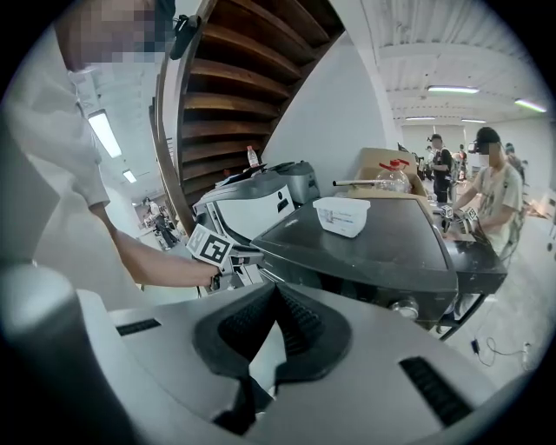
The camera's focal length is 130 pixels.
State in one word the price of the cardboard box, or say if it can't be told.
Unknown

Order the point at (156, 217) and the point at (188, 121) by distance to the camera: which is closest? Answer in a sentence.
I'd say the point at (188, 121).

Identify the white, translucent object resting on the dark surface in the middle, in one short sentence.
It is a plastic container.

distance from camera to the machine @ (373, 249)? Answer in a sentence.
I'd estimate 0.285 m.

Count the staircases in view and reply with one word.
One

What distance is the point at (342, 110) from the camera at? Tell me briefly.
Close to 1.090 m.

